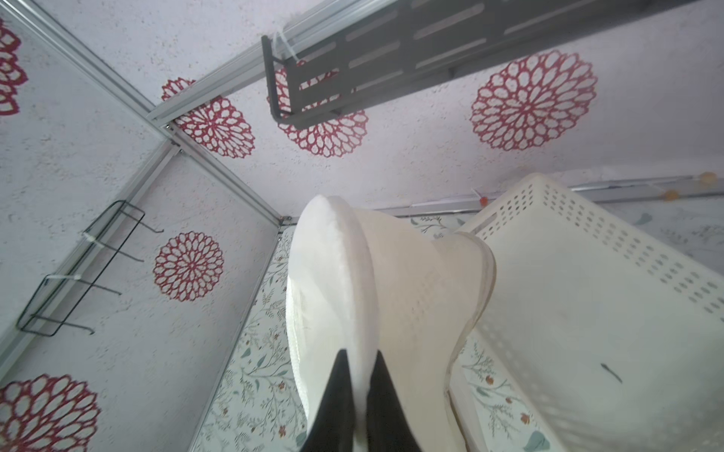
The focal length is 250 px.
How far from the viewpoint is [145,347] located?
581 millimetres

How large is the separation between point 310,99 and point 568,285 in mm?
481

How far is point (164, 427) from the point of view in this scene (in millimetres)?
604

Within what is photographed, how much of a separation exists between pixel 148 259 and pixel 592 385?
0.855 metres

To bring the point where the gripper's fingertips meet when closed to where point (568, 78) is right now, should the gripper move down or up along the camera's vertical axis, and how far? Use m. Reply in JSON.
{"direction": "up", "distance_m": 0.244}

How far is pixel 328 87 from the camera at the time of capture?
1.150 feet

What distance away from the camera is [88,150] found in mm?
512

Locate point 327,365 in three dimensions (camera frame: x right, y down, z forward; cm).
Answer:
(-2.2, 9.3, 17.5)

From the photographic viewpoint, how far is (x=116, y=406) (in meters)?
0.534

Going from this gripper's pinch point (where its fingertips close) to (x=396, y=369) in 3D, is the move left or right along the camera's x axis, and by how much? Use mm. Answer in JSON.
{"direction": "right", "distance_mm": 19}

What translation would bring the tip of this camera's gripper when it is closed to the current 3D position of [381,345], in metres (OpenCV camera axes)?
(0.011, 0.008, 0.032)

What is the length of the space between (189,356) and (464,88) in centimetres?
84.9

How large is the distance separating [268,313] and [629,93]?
820mm

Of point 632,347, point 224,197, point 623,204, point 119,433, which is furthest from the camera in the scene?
point 224,197

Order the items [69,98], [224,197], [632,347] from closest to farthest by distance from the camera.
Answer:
1. [632,347]
2. [69,98]
3. [224,197]

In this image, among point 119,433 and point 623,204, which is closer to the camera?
point 623,204

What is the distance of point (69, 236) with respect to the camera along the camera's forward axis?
485 millimetres

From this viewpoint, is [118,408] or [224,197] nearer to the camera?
[118,408]

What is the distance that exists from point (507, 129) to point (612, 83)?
0.136 metres

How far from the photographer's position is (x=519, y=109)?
0.418 metres

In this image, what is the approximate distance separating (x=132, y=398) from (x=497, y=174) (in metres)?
0.916

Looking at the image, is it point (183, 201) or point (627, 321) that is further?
point (183, 201)

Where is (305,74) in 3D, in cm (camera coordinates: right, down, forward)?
(-7.9, -20.1, 37.1)

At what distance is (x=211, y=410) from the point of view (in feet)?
2.002

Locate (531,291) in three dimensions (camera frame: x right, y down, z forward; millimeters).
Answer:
(288, 109, 420)

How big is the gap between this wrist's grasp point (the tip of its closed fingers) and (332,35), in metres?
0.383

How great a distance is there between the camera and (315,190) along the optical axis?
72.0cm
